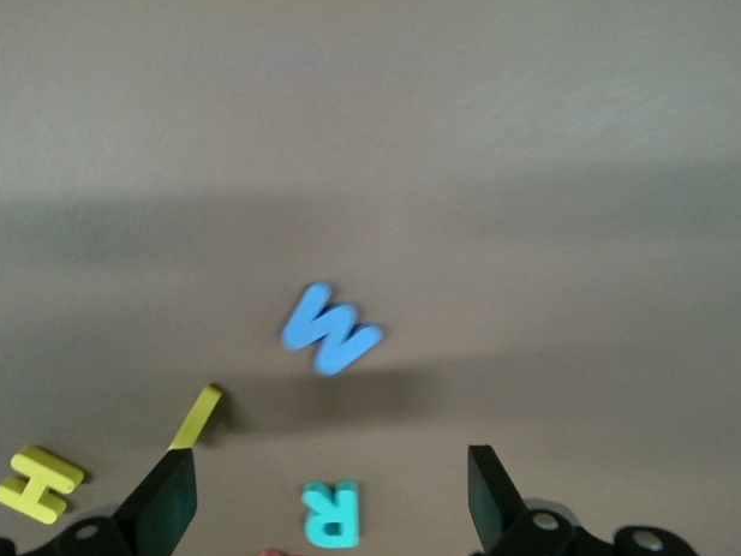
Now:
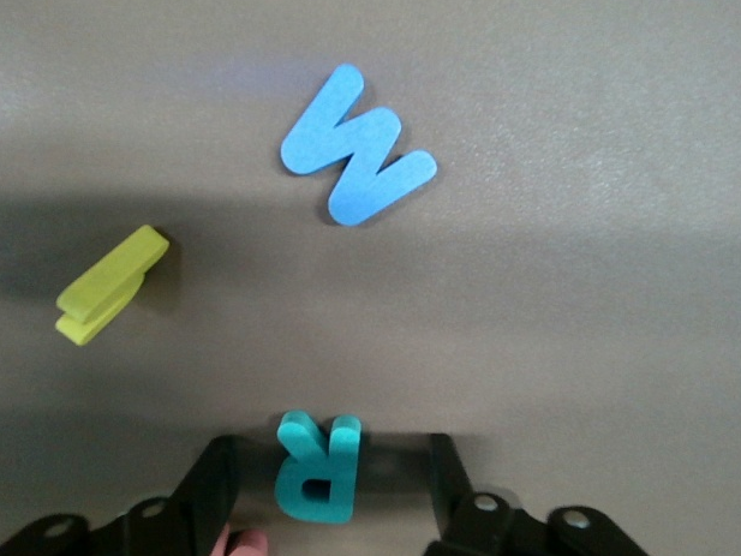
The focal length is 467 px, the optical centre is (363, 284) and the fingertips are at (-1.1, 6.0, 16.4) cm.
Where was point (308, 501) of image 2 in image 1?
[328, 536]
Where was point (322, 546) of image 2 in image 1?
out of view
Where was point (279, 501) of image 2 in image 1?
[310, 538]
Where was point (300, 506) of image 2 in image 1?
[324, 539]
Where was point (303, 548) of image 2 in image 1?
out of view
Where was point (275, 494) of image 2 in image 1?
[307, 534]
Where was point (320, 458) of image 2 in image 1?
[333, 509]
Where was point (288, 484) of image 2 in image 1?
[314, 527]
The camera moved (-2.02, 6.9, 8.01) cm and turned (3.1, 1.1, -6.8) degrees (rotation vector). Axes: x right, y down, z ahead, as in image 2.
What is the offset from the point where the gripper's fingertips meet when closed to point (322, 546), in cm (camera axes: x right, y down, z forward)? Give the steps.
Match in image 1: out of view, so can't triangulate
Depth: about 15.7 cm
Right of the camera = (x - centre x) * depth / focal length = (322 - 363) * 15.7 / 467 = -1.4 cm
Down from the camera = (y - centre y) * depth / focal length = (546 - 284) * 15.7 / 467 = 8.8 cm
From the fingertips = (right, down, depth) - fingertips = (-1.4, 8.8, 15.7) - (-1.1, 6.0, 16.4) = (-0.3, 2.8, -0.7) cm
Is that point where the fingertips would close? no
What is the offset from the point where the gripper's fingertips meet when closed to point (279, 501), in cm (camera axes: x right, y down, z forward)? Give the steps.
Match in image 1: (310, 538)
Lens distortion: small
Corrected for the turn = (310, 538) rotated by (-3.1, -1.1, 6.8) degrees = (267, 564)
Shift in y = 564 - 501 = 63 px
Pixels from centre = 564 - 284 = 280 px
Depth = (focal length * move down - pixels from centre * move ahead) / shift = (467 * 6.9 - 280 * 8.01) / 63 = (3222.3 - 2242.8) / 63 = 979.5 / 63 = 15.5 cm
Right of the camera = (x - centre x) * depth / focal length = (279 - 363) * 15.5 / 467 = -2.8 cm
Down from the camera = (y - centre y) * depth / focal length = (501 - 284) * 15.5 / 467 = 7.2 cm
From the fingertips = (right, down, depth) - fingertips = (-2.8, 7.2, 15.5) - (-1.1, 6.0, 16.4) = (-1.7, 1.2, -0.9) cm
Is that point where the fingertips would close? maybe
